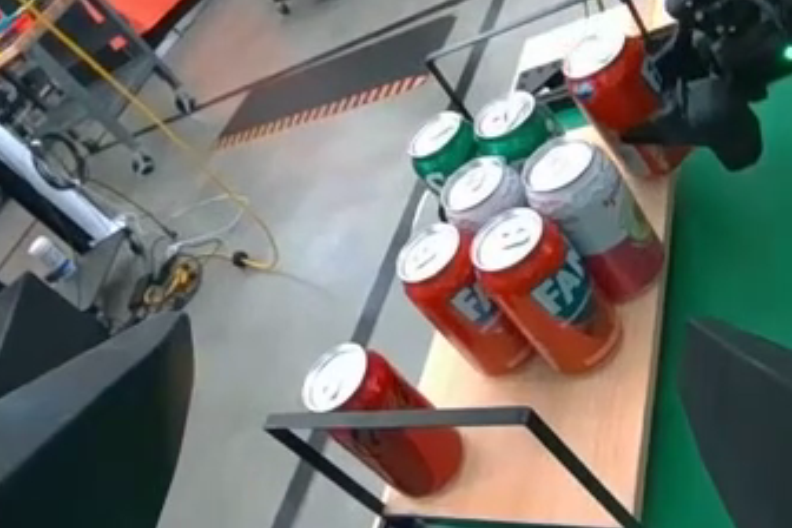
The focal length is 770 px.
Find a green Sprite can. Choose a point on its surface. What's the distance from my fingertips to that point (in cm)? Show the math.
Where the fingertips would meet: pixel (438, 347), depth: about 11.0 cm
Green Sprite can: pixel (441, 147), depth: about 64.4 cm
Ahead = object depth - fingertip depth = 64.4 - 11.0 = 53.4 cm
Right of the fingertips: about 5.3 cm
Down from the fingertips: about -7.5 cm
Total distance = sqrt(ahead^2 + right^2 + down^2) = sqrt(53.4^2 + 5.3^2 + (-7.5)^2) = 54.2 cm
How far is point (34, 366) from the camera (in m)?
2.360
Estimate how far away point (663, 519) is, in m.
0.494
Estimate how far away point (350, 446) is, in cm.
52.5
